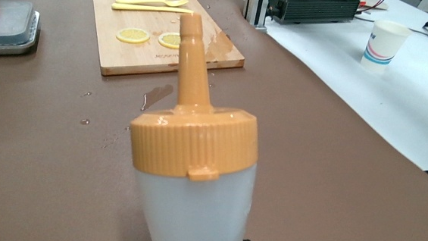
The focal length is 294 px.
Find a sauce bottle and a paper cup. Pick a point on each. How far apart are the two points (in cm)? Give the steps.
Sauce bottle: pixel (194, 214), depth ≈ 11.9 cm
Paper cup: pixel (385, 44), depth ≈ 57.1 cm
Offset in the image plane ≈ 40.6 cm
Depth offset = 57.1 - 11.9 = 45.2 cm
Distance = √(offset in the image plane² + depth offset²) = √(40.6² + 45.2²) = 60.8 cm
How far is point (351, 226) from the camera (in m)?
0.30
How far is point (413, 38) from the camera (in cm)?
79.3
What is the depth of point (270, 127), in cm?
40.8
